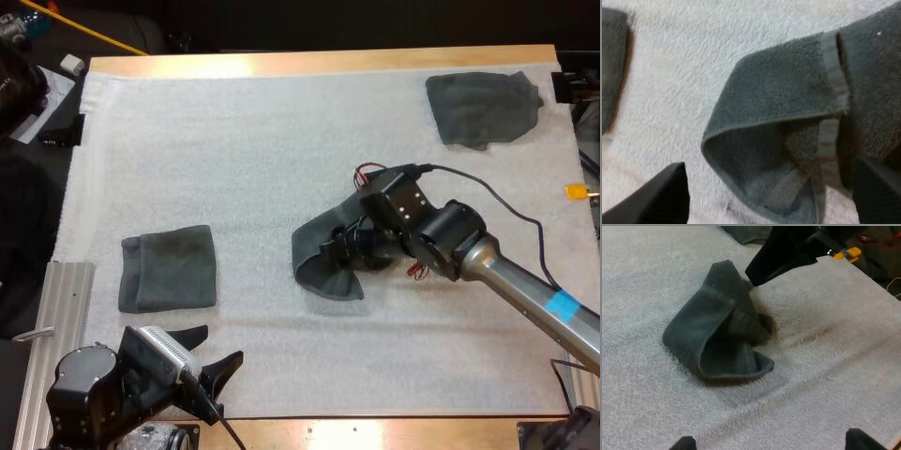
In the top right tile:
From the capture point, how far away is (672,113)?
302 mm

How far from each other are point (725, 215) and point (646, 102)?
0.152 meters

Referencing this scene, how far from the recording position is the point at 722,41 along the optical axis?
0.291 meters

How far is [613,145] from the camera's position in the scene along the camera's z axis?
32.9 centimetres

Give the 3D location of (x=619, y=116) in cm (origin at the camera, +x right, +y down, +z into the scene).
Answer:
(-15.4, -0.1, 32.8)

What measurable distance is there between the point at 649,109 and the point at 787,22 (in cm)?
17.6

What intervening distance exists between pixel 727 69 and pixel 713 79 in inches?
0.67

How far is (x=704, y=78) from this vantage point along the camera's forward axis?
0.962ft

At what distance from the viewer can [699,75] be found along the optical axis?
29.5 cm

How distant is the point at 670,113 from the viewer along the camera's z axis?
0.992 ft

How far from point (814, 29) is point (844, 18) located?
1.03 inches

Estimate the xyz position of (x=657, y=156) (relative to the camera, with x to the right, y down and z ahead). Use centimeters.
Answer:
(-10.4, 4.3, 30.3)

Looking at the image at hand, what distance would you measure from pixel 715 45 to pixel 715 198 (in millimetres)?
153

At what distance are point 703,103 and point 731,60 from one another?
5.2 cm

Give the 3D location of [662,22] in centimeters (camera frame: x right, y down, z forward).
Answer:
(-10.3, -10.5, 31.9)

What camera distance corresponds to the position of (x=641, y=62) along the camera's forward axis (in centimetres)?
32.3

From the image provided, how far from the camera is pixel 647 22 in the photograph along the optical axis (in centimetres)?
32.7

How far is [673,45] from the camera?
311 millimetres
